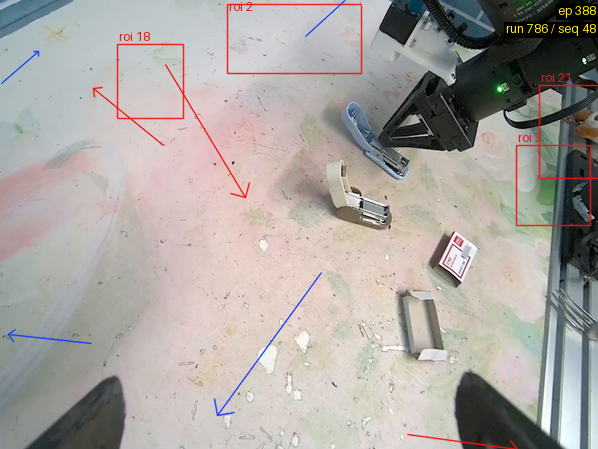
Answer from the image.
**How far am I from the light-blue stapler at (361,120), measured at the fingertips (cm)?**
Something like 39.7cm.

